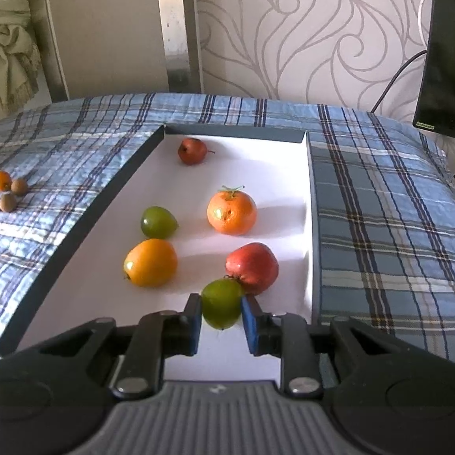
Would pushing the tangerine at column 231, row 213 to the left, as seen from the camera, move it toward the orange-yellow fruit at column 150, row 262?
yes
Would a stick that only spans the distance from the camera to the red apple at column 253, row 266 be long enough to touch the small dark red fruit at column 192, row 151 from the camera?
no
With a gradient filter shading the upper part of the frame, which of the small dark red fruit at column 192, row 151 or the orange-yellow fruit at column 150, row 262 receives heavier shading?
the small dark red fruit
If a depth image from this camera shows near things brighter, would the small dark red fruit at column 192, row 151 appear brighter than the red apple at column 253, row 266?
no
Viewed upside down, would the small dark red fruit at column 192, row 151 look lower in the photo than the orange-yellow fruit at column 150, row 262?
yes
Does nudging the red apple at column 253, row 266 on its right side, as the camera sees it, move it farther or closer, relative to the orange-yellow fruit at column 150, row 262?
closer
